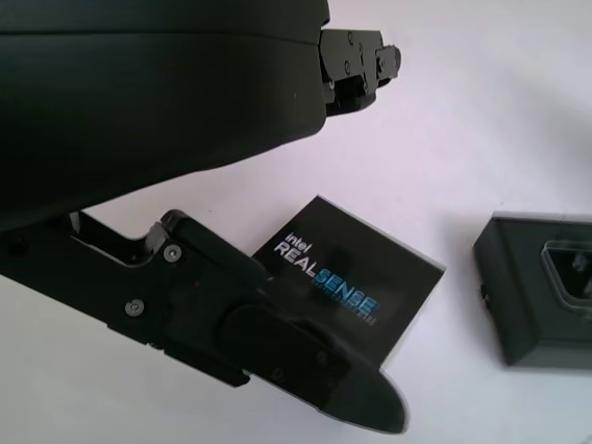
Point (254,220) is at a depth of 27.7 centimetres.
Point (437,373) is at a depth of 23.9 centimetres.
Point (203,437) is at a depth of 21.7 centimetres.
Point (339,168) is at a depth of 30.4 centimetres.
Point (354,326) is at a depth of 21.8 centimetres.
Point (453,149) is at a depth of 31.3 centimetres.
